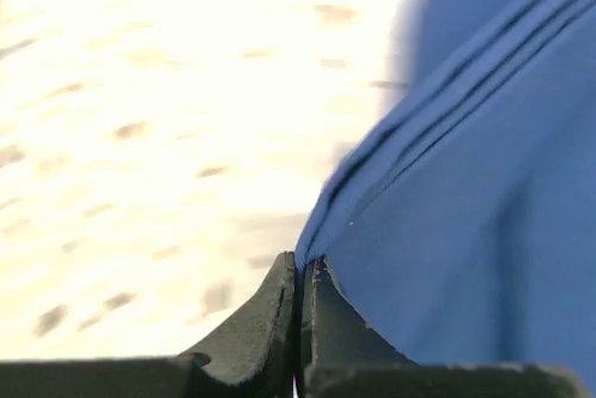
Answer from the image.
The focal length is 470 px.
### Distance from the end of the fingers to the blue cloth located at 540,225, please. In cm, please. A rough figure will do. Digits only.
23

